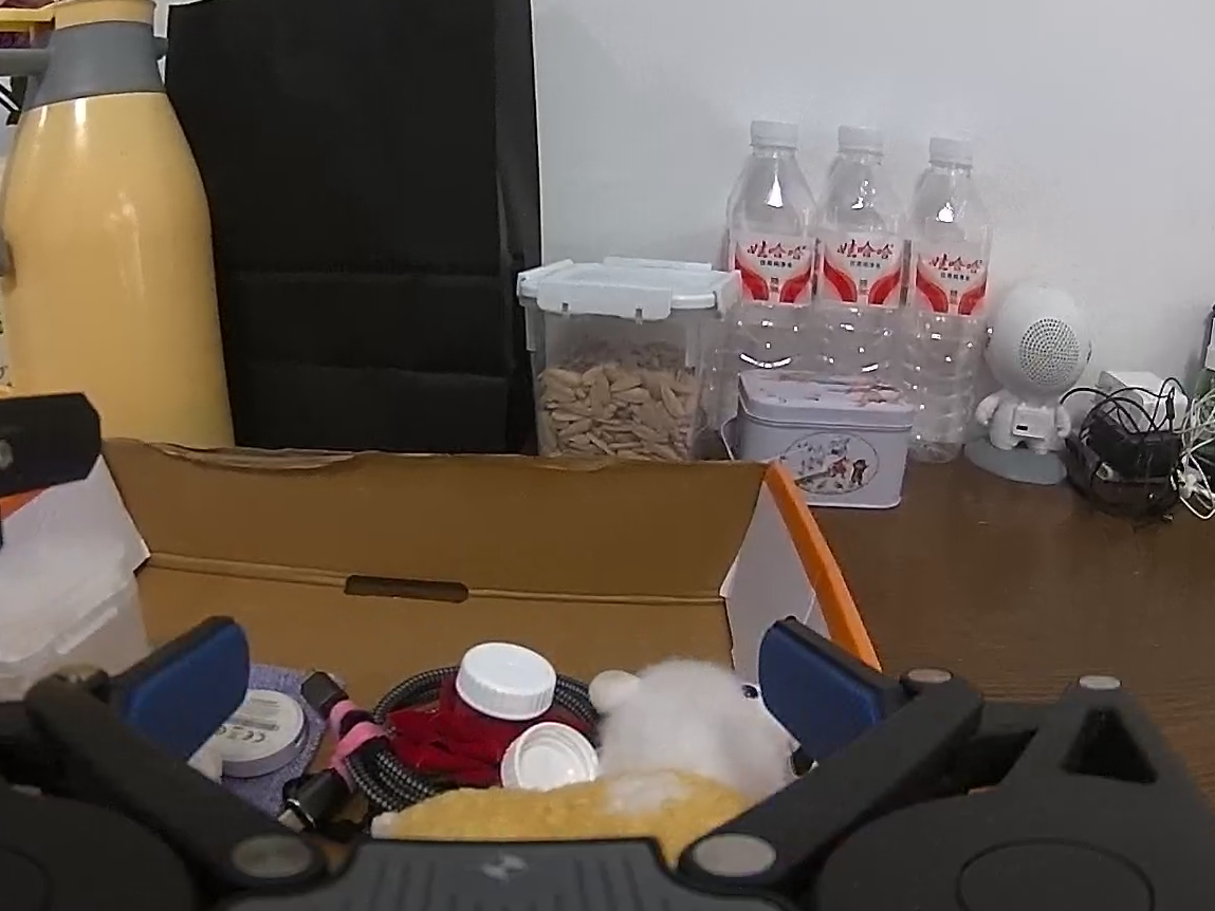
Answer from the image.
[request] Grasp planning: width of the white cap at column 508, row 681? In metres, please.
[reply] 0.029m
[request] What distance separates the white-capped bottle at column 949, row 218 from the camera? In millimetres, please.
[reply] 452mm
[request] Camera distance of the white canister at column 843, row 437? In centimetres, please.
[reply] 42.9cm
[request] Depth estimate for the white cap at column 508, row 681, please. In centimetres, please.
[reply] 22.7cm
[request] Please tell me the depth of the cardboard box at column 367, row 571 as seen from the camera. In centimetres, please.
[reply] 36.7cm
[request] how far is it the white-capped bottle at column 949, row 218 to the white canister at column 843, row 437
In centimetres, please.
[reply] 17.9cm
